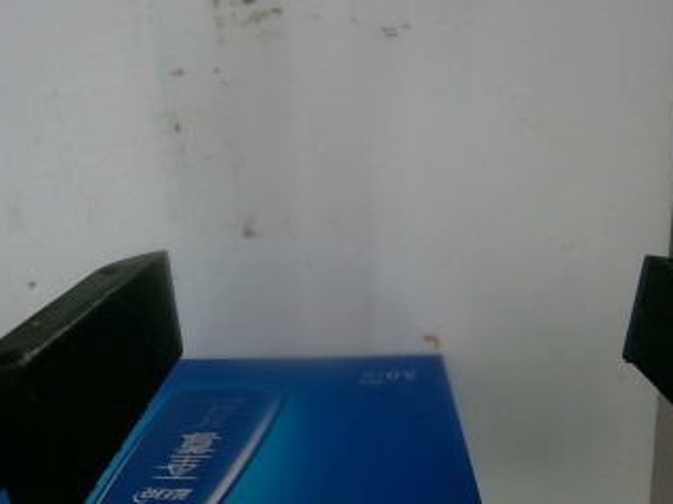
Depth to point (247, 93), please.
Approx. 272 mm.
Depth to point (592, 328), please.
Approx. 283 mm.
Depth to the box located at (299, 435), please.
Approx. 218 mm.
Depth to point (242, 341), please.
Approx. 307 mm.
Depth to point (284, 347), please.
Approx. 305 mm.
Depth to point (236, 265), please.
Approx. 296 mm.
